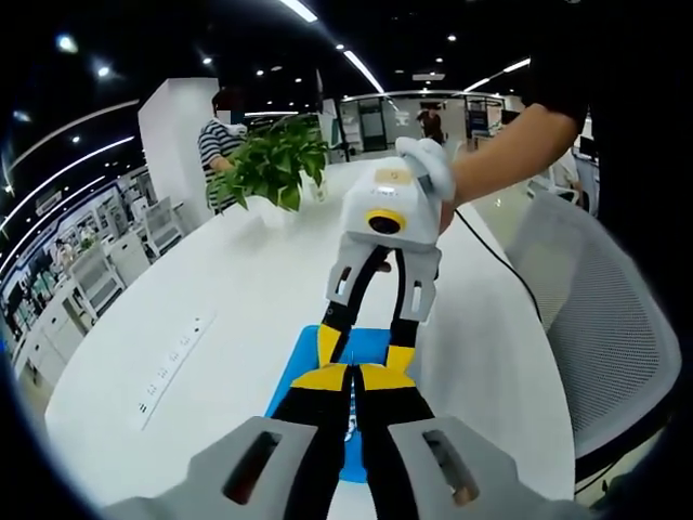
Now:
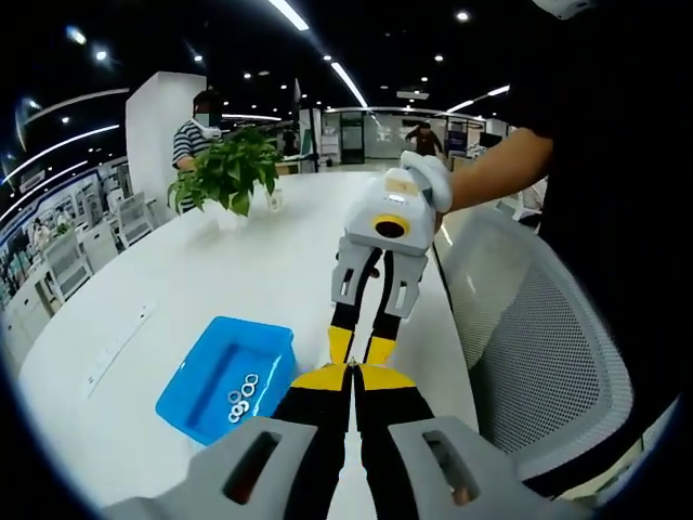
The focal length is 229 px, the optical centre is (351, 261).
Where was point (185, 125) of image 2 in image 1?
[209, 125]
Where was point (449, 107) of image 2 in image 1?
[466, 86]
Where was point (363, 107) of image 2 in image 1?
[380, 93]
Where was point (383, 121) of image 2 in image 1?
[401, 106]
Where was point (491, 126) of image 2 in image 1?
[509, 103]
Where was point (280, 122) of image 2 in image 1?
[298, 116]
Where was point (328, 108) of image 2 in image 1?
[345, 97]
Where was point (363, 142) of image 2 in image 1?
[384, 128]
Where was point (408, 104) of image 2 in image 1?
[425, 86]
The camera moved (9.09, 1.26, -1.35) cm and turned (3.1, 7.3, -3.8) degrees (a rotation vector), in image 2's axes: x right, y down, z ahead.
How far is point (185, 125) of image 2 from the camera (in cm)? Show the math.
In image 1: (209, 125)
Lens distortion: too large to triangulate
Depth by eye ≈ 100.1 cm
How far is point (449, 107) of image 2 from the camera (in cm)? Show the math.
In image 1: (466, 86)
Lens distortion: too large to triangulate
Depth by eye ≈ 462.8 cm
